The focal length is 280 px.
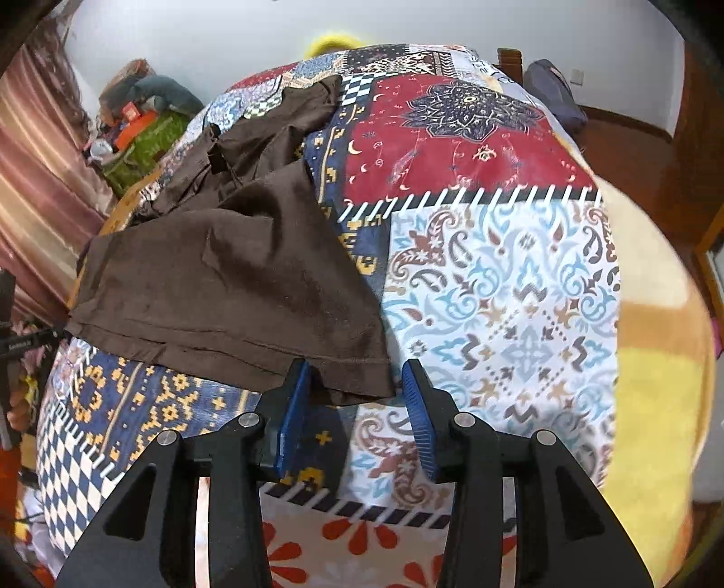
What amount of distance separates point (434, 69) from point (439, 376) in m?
0.52

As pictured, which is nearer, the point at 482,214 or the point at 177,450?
the point at 177,450

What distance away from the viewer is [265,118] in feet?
0.83

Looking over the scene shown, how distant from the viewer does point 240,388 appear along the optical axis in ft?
0.40

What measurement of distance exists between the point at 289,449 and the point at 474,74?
1.855 ft

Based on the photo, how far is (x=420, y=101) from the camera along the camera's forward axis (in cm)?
19.5

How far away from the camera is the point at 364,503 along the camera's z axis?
3.69 inches

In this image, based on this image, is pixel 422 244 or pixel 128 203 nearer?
pixel 422 244

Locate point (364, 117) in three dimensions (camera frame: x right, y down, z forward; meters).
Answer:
(0.010, -0.163, 0.213)

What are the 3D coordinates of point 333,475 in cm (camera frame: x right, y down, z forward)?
(-0.9, 7.4, 10.1)

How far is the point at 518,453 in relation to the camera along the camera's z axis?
6.2 cm

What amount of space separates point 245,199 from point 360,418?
0.468 ft

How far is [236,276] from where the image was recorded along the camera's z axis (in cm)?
14.4

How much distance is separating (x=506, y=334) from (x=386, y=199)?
0.10 meters

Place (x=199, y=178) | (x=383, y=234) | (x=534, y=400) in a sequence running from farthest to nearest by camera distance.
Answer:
1. (x=199, y=178)
2. (x=383, y=234)
3. (x=534, y=400)

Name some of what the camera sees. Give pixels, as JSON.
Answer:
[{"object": "yellow blanket", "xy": [655, 316]}, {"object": "curtain", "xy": [35, 180]}, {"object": "dark bag", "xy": [551, 91]}]

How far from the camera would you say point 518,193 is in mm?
121

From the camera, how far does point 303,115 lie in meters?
0.22
